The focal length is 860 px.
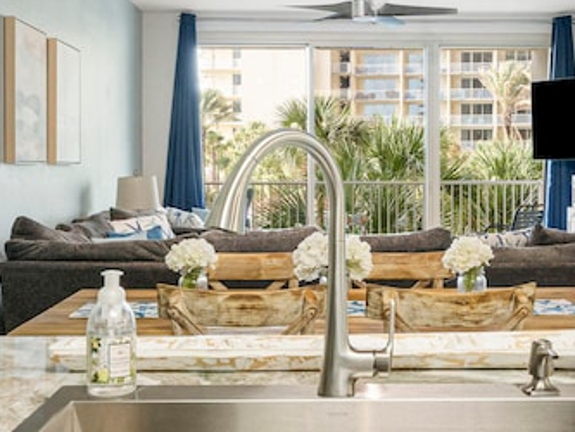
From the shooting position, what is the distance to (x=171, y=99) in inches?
328

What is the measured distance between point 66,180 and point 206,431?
15.2 ft

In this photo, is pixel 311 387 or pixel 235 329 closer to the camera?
pixel 311 387

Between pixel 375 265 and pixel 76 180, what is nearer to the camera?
pixel 375 265

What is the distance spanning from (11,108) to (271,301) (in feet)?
9.32

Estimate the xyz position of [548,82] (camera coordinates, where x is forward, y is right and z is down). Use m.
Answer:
(7.73, 2.39, -1.22)

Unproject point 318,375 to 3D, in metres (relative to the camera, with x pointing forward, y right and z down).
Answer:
(1.41, 0.05, 0.26)

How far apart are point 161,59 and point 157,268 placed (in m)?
5.15

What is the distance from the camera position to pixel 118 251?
3.62m

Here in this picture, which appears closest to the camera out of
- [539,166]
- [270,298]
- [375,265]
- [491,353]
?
[491,353]

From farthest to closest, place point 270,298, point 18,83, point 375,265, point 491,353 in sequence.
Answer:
point 18,83
point 375,265
point 270,298
point 491,353

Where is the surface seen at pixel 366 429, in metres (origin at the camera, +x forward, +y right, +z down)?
(1.24, 0.11, 0.30)

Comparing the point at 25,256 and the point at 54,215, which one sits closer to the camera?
the point at 25,256

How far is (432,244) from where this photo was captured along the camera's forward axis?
3695 mm

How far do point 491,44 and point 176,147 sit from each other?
10.6ft

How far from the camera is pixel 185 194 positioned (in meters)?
8.24

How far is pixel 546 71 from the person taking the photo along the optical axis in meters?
8.53

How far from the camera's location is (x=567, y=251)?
366 cm

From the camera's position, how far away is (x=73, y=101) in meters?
5.67

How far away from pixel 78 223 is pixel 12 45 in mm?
1268

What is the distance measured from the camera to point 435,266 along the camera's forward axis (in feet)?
10.2

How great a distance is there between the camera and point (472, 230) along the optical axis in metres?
8.76

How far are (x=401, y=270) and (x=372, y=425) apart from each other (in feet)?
6.28
